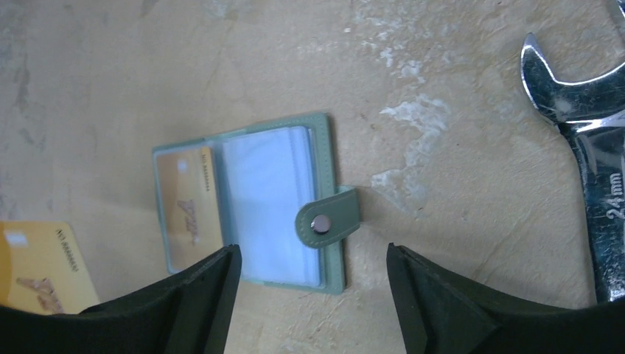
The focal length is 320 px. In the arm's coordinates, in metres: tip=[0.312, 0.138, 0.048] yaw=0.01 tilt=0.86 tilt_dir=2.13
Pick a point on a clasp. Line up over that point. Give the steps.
Clasp: at (328, 222)
Spot straight below the gripper: (351, 241)
Offset right in the picture: about 0.003 m
Offset up in the picture: about 0.016 m
Picture right, in the arm's axes = (cos(yaw), sin(yaw)) = (cos(0.01), sin(0.01)) = (1.000, 0.010)
Picture up, in the arm's axes = (-sin(yaw), cos(yaw)) = (-0.010, 1.000)
Move = offset right * picture right + offset up * picture up = 0.003 * (1.000, 0.010) + 0.016 * (-0.010, 1.000) = (0.003, 0.016) m
Goal = tip + move = (0.312, 0.138) + (0.003, 0.016) = (0.315, 0.154) m
Distance to move = sqrt(0.003^2 + 0.016^2) = 0.016 m
Lined up before moving (within 0.02 m)? 0.016 < 0.02, so yes
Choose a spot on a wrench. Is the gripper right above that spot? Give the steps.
Wrench: at (590, 147)
Spot straight below the gripper: (351, 241)
Offset right in the picture: about 0.103 m
Offset up in the picture: about 0.048 m
Picture right, in the arm's axes = (cos(yaw), sin(yaw)) = (cos(0.01), sin(0.01)) = (1.000, 0.010)
Picture up, in the arm's axes = (-sin(yaw), cos(yaw)) = (-0.010, 1.000)
Move = offset right * picture right + offset up * picture up = 0.103 * (1.000, 0.010) + 0.048 * (-0.010, 1.000) = (0.103, 0.049) m
Goal = tip + move = (0.312, 0.138) + (0.103, 0.049) = (0.415, 0.187) m
Distance to move = sqrt(0.103^2 + 0.049^2) = 0.114 m
Lined up (within 0.02 m)? 0.114 >= 0.02, so no
